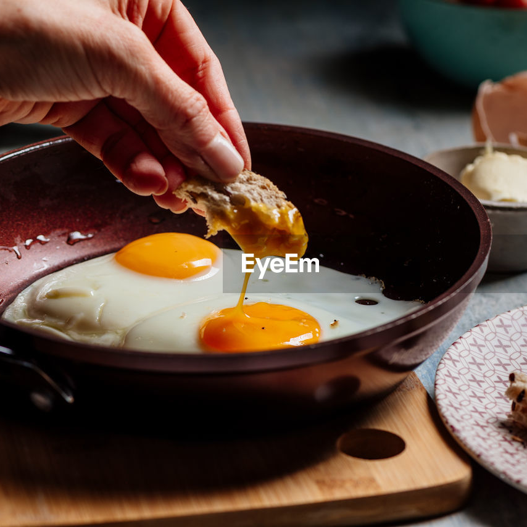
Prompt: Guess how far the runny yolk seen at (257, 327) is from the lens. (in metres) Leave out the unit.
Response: 0.456

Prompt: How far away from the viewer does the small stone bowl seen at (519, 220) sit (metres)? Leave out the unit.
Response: 0.550

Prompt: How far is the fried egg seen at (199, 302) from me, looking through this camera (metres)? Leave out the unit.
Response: 0.488

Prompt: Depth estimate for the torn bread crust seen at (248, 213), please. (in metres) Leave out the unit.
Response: 0.462

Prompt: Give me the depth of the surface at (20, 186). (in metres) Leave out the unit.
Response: 0.507

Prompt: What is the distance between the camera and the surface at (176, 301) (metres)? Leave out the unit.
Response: 0.489

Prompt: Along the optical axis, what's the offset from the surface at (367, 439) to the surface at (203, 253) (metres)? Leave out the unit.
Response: 0.081

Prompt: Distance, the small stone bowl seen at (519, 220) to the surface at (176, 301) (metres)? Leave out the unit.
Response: 0.157

